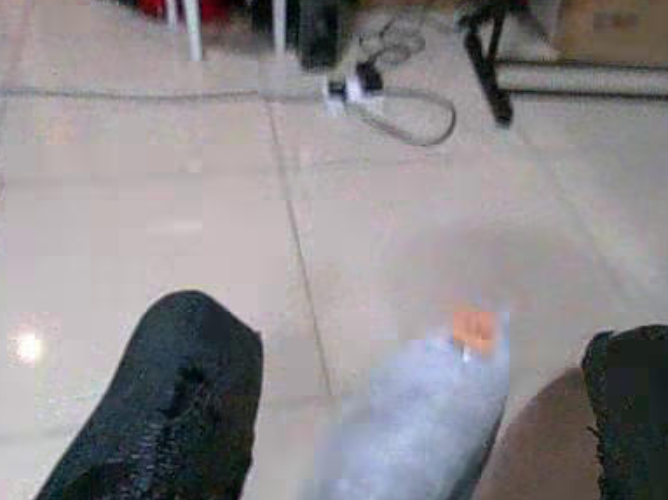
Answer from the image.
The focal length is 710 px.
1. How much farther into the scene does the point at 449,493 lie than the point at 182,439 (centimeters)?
51
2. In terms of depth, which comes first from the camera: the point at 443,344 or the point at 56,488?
point at 56,488
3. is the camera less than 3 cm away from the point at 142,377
Nope
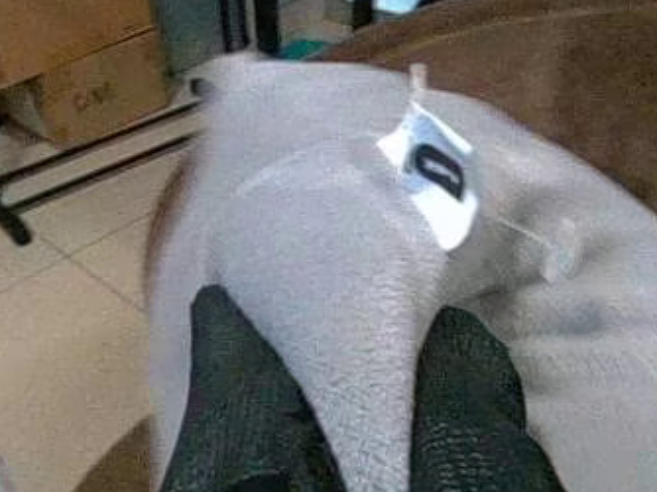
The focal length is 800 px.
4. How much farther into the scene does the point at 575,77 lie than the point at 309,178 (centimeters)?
50
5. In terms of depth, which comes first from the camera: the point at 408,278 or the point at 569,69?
point at 408,278
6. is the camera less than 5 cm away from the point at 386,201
Nope
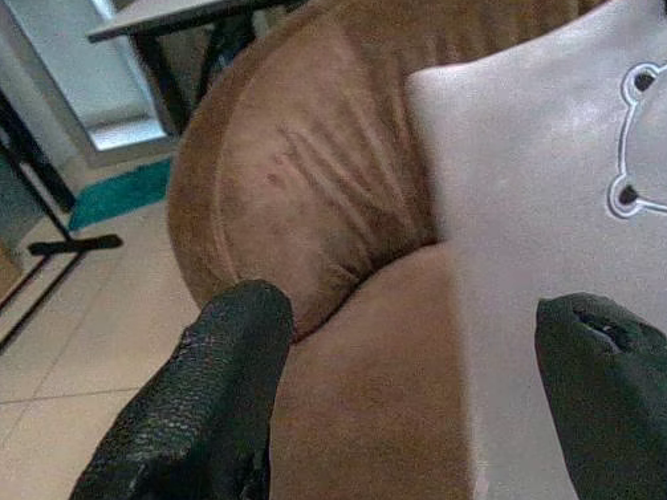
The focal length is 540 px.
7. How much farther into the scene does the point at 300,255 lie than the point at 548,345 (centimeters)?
58
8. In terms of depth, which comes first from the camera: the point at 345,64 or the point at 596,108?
point at 596,108
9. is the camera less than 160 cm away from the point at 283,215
Yep
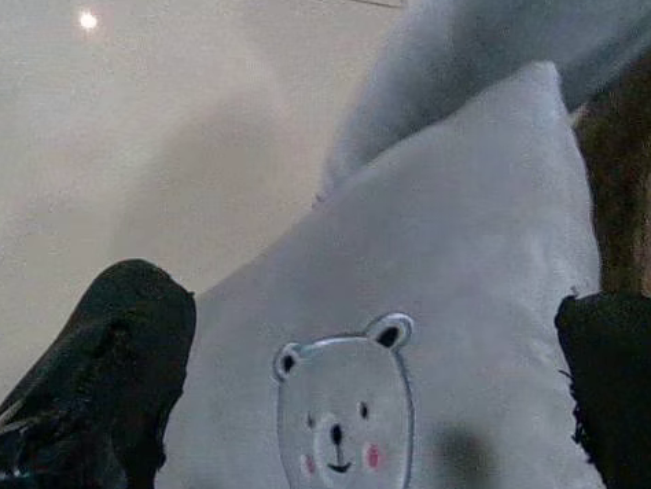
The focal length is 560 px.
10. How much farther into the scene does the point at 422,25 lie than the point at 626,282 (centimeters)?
16
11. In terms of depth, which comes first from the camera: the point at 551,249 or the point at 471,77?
point at 551,249
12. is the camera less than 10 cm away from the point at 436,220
Nope
